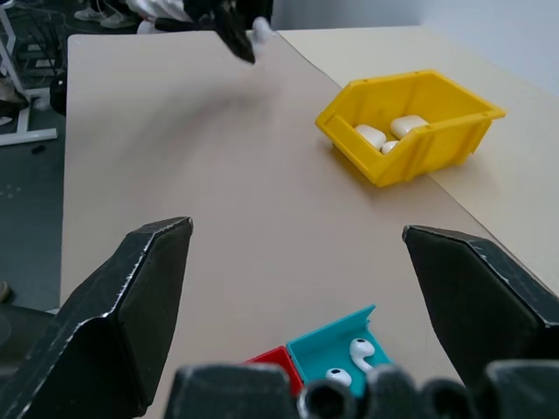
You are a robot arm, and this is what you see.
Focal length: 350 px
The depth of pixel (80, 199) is 33.1 cm.
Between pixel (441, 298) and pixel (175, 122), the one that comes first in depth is pixel (441, 298).
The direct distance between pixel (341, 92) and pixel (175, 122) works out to 21.0 cm.
